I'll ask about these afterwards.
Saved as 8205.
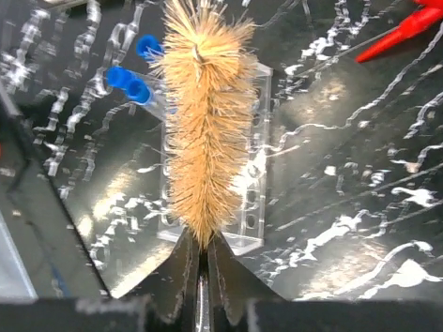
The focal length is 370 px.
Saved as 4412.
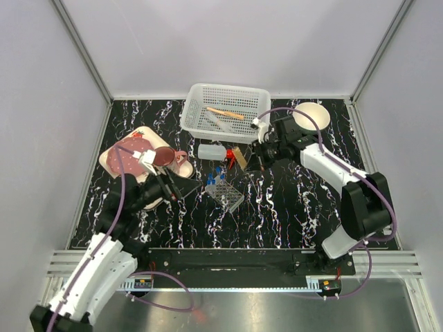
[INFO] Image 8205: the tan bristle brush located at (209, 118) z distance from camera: 104mm
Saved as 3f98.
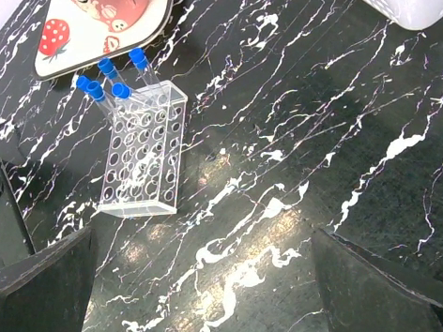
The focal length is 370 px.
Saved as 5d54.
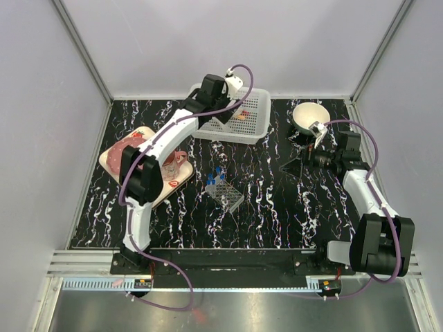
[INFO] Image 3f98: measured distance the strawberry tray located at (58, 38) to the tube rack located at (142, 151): 298mm
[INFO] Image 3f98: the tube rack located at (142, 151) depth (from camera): 409mm
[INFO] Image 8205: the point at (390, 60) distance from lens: 230mm
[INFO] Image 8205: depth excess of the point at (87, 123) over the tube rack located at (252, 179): 108mm
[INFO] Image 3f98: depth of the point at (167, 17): 446mm
